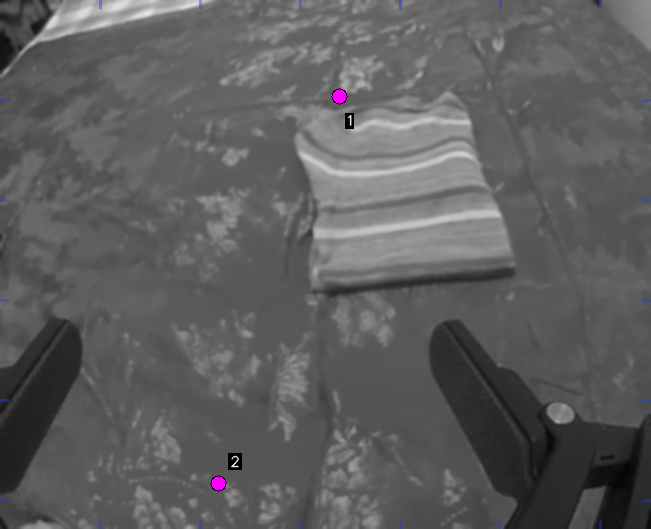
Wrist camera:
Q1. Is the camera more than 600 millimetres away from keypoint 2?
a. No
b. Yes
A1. a

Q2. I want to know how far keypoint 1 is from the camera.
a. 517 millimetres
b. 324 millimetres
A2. a

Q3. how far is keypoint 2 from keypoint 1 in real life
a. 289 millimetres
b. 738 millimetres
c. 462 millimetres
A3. c

